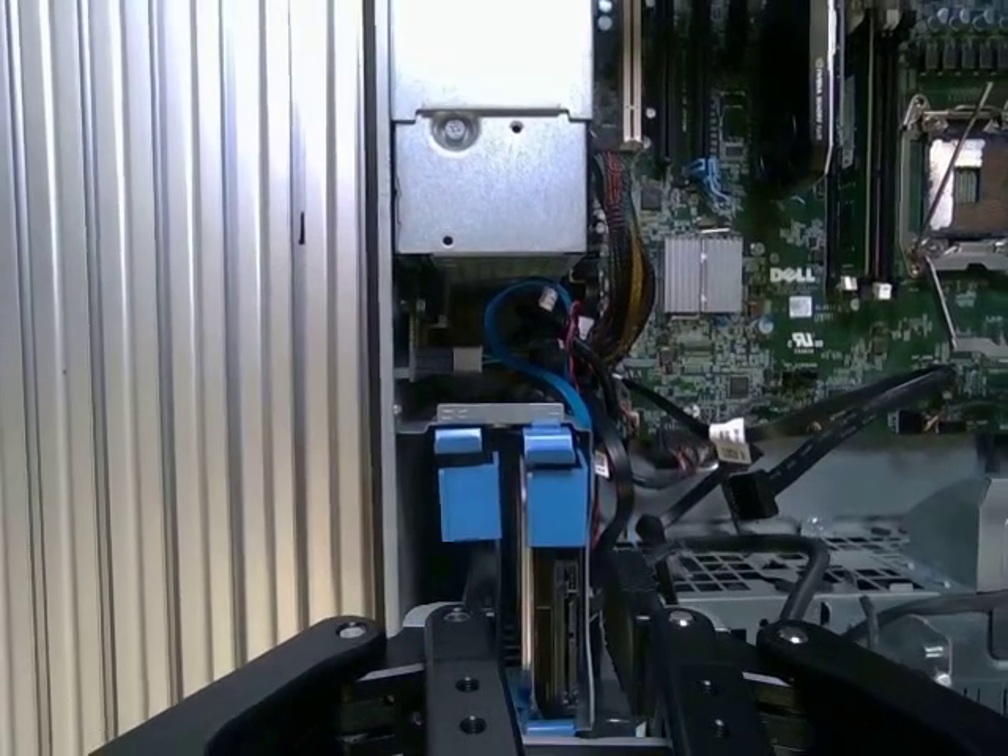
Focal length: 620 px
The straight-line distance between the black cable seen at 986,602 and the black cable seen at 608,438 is 16.3 centimeters.
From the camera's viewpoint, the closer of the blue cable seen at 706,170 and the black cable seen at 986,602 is the black cable.
